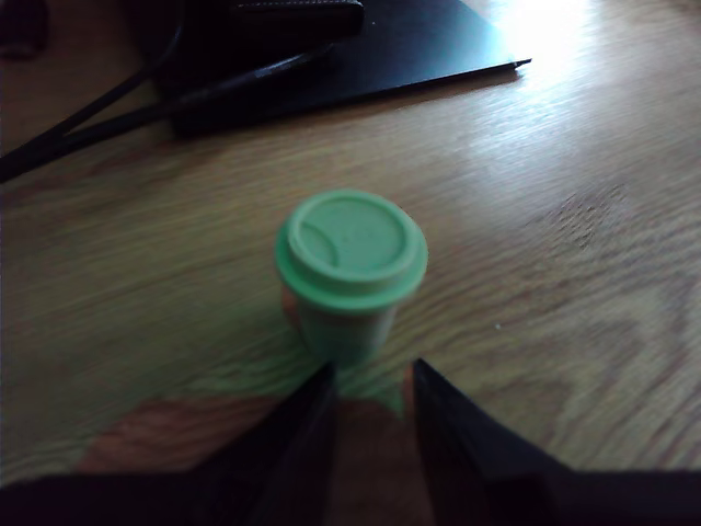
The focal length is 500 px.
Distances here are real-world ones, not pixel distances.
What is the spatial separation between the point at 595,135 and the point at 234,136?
0.517ft

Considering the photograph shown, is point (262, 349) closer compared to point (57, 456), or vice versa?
point (57, 456)

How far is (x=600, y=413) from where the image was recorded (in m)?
0.134

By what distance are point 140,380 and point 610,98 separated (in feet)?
0.794

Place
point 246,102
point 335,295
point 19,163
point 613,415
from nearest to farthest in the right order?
point 335,295 < point 613,415 < point 19,163 < point 246,102

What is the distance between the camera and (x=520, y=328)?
152mm

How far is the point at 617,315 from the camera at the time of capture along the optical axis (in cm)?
15.7

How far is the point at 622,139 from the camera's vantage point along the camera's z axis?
0.727ft

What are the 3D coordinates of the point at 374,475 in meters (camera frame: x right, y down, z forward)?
(0.006, 0.051, 0.120)

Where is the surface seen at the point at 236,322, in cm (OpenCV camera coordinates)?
(-3.3, 1.8, 14.7)

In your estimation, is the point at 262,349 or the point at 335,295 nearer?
the point at 335,295

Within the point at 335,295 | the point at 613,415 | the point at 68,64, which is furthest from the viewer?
the point at 68,64

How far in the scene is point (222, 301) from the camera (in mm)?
151

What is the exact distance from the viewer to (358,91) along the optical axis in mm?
220

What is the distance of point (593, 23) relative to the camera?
301mm

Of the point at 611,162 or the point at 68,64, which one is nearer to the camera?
the point at 611,162

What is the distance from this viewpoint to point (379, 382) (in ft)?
0.448

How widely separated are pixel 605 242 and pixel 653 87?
130 mm

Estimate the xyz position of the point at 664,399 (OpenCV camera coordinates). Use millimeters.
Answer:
(87, 38, 138)

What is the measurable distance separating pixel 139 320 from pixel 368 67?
15.4 centimetres

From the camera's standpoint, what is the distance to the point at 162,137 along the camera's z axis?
0.664 feet

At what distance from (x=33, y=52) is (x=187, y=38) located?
0.251ft
